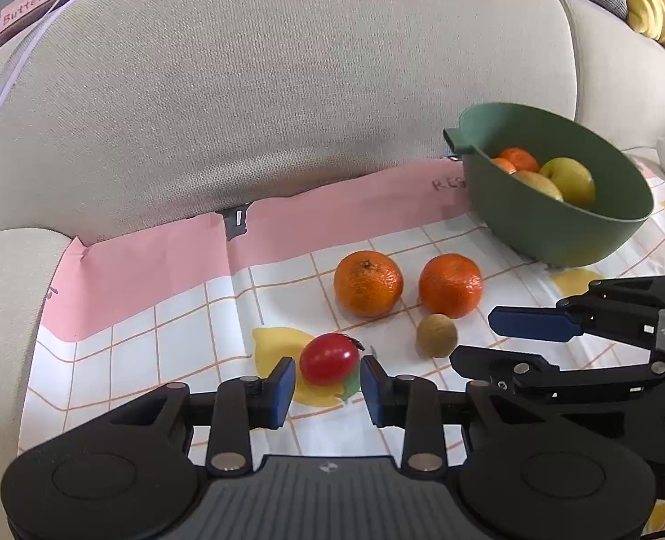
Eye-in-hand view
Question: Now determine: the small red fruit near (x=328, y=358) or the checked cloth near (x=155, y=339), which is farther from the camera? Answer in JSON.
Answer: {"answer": "checked cloth"}

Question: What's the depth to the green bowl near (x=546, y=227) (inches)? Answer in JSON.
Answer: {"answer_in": 7.9}

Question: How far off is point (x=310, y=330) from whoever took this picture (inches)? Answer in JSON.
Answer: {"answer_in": 8.8}

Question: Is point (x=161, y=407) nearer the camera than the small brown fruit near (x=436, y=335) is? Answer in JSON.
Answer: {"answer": true}

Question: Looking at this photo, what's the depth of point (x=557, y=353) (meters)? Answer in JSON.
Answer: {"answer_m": 0.196}

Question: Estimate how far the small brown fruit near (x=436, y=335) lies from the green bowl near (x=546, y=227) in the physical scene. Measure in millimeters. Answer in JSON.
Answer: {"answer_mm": 113}

